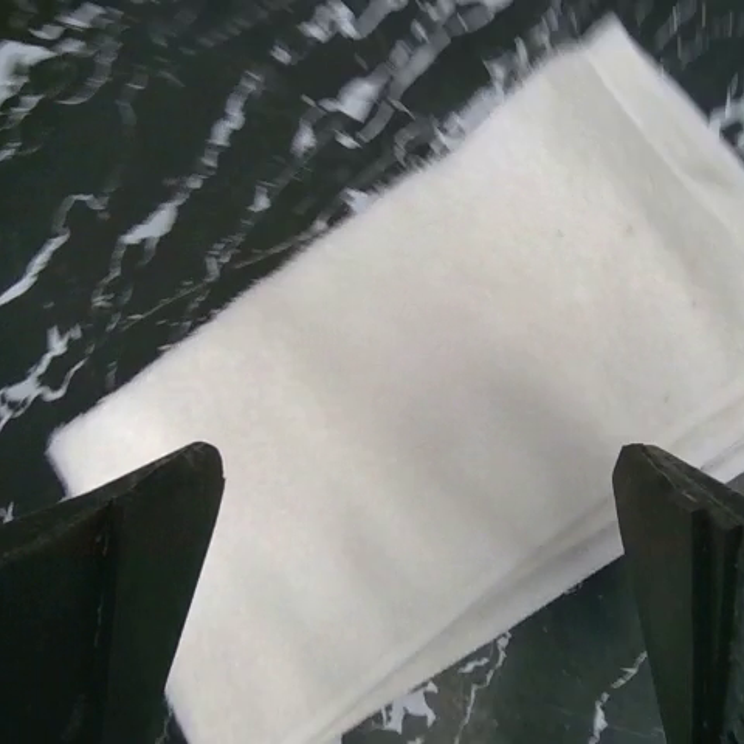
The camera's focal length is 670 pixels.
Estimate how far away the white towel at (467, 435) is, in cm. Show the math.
Actual size ≈ 17.1 cm
Edges: (334, 230), (565, 587)
Size in the image = sqrt((565 - 334)^2 + (587 - 230)^2) = 425 px
Distance = focal length * actual size / size in the image = 670 * 17.1 / 425 = 27.0 cm
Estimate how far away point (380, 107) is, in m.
0.30
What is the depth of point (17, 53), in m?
0.33
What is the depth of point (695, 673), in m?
0.10
